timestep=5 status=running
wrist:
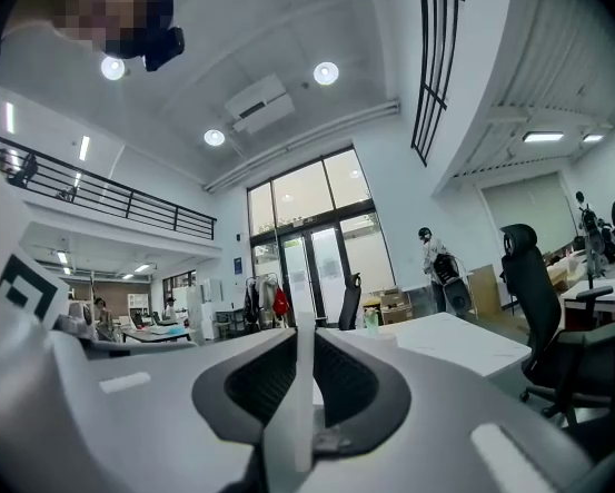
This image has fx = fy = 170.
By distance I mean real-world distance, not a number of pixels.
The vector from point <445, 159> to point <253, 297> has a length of 4.64 metres.
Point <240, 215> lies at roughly 4.58 metres from the camera.
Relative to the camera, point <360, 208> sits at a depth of 3.60 metres.
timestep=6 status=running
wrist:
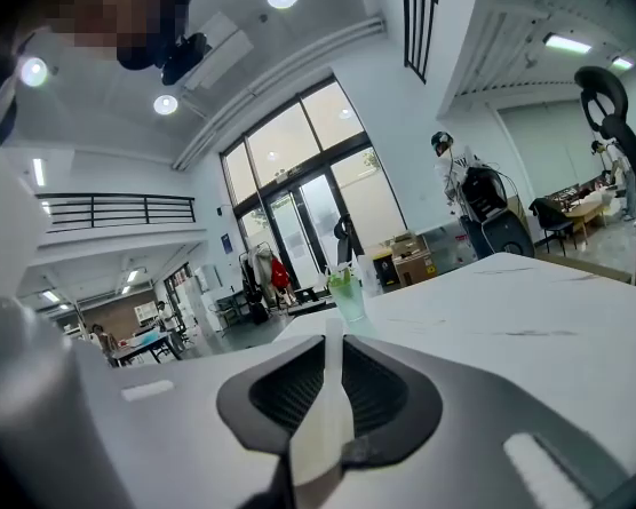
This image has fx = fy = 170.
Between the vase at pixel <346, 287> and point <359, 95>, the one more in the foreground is the vase at pixel <346, 287>.
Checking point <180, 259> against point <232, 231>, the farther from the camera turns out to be point <180, 259>.
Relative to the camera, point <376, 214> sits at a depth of 2.84 metres.
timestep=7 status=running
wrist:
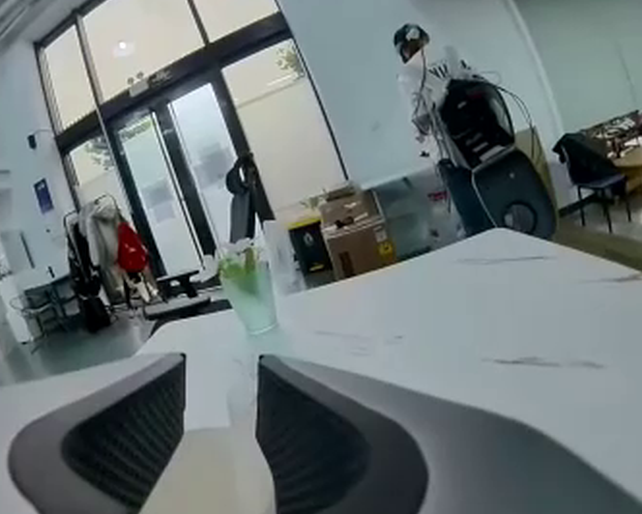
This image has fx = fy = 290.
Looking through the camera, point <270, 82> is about 2.71 metres away.
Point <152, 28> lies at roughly 2.39 metres from the camera.
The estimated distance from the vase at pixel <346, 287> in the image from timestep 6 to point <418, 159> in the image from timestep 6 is 2.74 metres.
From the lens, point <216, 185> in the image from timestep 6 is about 3.76 metres away.
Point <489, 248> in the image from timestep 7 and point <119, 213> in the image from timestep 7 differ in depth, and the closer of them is point <489, 248> in the image from timestep 7.
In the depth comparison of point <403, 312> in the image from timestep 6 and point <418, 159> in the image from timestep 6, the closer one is point <403, 312> in the image from timestep 6.
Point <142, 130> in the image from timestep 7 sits 2.79 metres from the camera.
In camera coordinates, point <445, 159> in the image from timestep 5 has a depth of 1.99 metres.
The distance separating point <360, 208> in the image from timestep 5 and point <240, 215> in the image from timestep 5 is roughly 3.25 metres.
